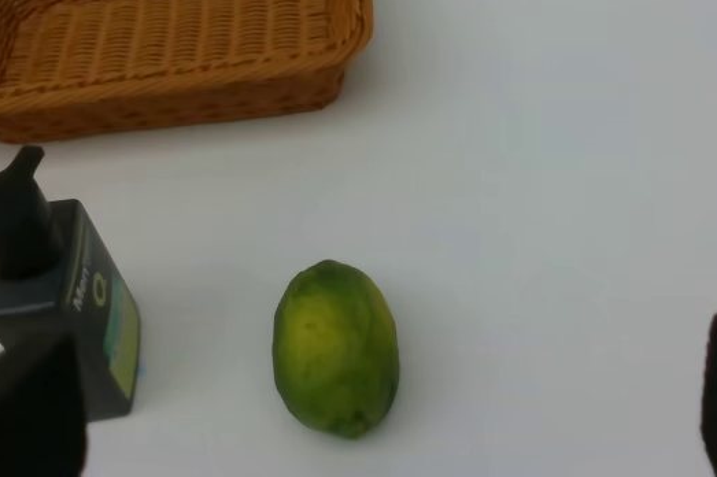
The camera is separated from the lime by 0.36 m.
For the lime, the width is 0.06 m.
